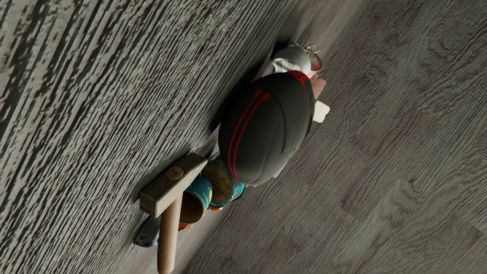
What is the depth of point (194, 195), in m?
0.747
